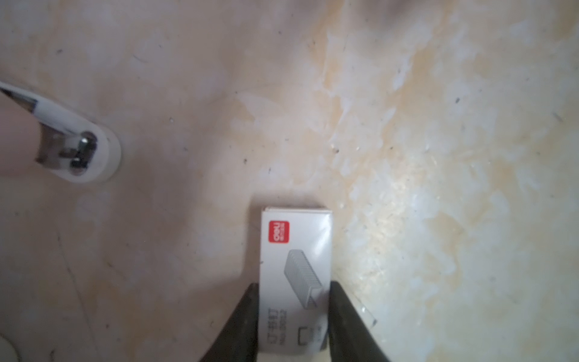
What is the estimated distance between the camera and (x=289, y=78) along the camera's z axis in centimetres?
10.0

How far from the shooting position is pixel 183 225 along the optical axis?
0.101 metres

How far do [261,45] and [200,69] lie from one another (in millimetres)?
32

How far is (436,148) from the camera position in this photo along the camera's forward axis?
0.330 ft

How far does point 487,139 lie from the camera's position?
0.101 meters

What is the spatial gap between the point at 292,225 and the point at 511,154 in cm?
11.4

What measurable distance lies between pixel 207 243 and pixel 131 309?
0.049 m

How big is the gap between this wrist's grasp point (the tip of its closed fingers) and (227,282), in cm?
3.3

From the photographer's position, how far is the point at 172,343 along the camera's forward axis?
0.101 m

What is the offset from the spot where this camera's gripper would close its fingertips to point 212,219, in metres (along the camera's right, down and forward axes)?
(-0.040, -0.032, 0.007)

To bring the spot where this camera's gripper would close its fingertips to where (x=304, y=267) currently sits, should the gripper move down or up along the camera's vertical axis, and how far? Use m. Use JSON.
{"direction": "up", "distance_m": 0.017}

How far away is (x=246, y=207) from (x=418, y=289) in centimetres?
9.3

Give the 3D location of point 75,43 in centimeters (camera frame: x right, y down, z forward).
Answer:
(-10.7, -6.2, 10.0)

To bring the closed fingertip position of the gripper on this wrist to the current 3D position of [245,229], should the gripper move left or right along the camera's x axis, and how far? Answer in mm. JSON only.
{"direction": "left", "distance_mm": 23}

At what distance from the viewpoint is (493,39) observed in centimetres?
10.1

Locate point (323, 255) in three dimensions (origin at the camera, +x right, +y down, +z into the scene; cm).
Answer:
(1.2, 3.0, 8.5)

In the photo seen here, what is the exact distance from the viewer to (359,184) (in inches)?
3.96

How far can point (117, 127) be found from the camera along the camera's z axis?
0.330 feet

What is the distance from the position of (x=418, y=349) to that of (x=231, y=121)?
141 mm

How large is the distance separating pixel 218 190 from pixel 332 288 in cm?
6.7

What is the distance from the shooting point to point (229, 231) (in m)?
0.101

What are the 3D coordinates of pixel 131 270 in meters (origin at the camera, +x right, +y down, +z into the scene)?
(-0.080, 0.042, 0.101)
